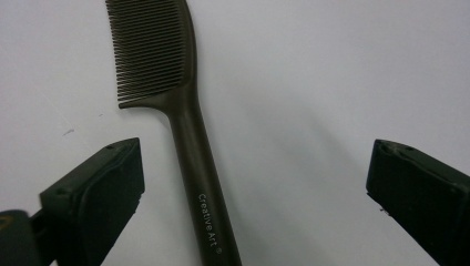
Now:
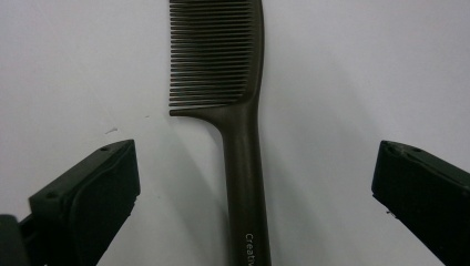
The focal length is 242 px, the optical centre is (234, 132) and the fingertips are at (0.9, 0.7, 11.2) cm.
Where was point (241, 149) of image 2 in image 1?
[185, 124]
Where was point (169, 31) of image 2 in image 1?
[110, 34]
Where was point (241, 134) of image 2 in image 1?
[182, 111]
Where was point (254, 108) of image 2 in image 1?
[193, 89]
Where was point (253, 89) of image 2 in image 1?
[189, 73]
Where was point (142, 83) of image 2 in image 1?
[92, 86]
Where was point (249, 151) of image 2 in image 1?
[193, 125]
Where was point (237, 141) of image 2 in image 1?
[181, 117]
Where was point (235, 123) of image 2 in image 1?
[177, 104]
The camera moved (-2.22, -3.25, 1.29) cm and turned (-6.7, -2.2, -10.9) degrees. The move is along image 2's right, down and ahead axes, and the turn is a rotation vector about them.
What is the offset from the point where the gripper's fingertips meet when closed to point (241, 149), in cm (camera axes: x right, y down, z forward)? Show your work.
In image 1: (185, 124)
Lens distortion: small
Corrected for the turn = (185, 124) rotated by (6.7, 2.2, 10.9) degrees = (199, 87)
Parallax in y = 87 - 149 = -62 px
Pixels from centre = 87 - 132 = -45 px
Depth = (focal length × move down - pixels from centre × move ahead) / parallax = (242 × (-3.25) - (-45) × 1.29) / (-62) = (-786.5 - (-58.05)) / (-62) = -728.45 / (-62) = 11.7 cm
Right of the camera = (x - centre x) × depth / focal length = (241 - 234) × 11.7 / 242 = 0.3 cm
Down from the camera = (y - centre y) × depth / focal length = (149 - 132) × 11.7 / 242 = 0.8 cm
From the fingertips = (right, down, depth) - fingertips = (0.3, 0.8, 11.7) - (0.9, 0.7, 11.2) = (-0.6, 0.1, 0.5) cm
Would closing now pinch that exact spot? yes
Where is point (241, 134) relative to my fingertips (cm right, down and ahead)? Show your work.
In image 1: (182, 111)
Lens distortion: small
Corrected for the turn = (182, 111) rotated by (6.7, 2.2, 10.9) degrees = (198, 74)
Parallax in y = 74 - 134 = -60 px
Pixels from centre = 74 - 132 = -58 px
Depth = (focal length × move down - pixels from centre × move ahead) / parallax = (242 × (-3.25) - (-58) × 1.29) / (-60) = (-786.5 - (-74.82)) / (-60) = -711.68 / (-60) = 11.9 cm
Right of the camera = (x - centre x) × depth / focal length = (241 - 234) × 11.9 / 242 = 0.3 cm
Down from the camera = (y - centre y) × depth / focal length = (134 - 132) × 11.9 / 242 = 0.1 cm
From the fingertips = (right, down, depth) - fingertips = (0.3, 0.1, 11.9) - (0.9, 0.7, 11.2) = (-0.6, -0.6, 0.7) cm
Would closing now pinch that exact spot? maybe
